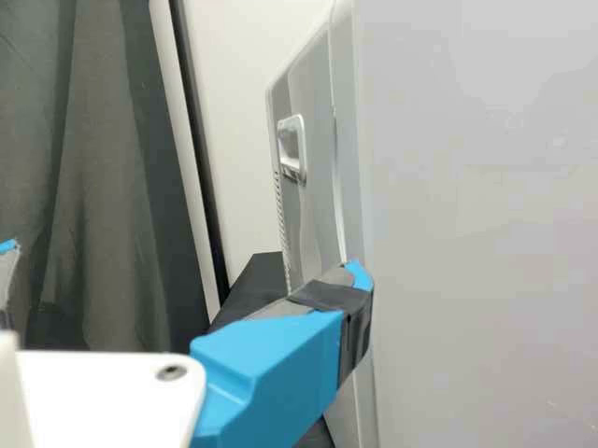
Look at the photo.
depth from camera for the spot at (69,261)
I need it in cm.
86.0
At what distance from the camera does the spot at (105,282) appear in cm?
86.2
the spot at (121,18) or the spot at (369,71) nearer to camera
spot at (369,71)
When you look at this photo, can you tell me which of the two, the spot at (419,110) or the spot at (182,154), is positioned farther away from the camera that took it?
spot at (182,154)
